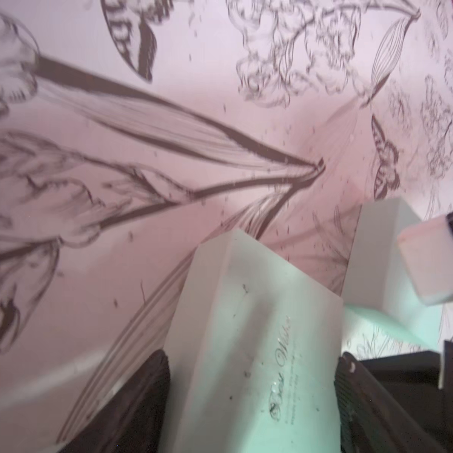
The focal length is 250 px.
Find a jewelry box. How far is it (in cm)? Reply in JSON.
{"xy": [258, 344], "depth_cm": 10.7}
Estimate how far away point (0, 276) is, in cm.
10.1
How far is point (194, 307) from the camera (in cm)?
10.9
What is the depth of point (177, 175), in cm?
14.5
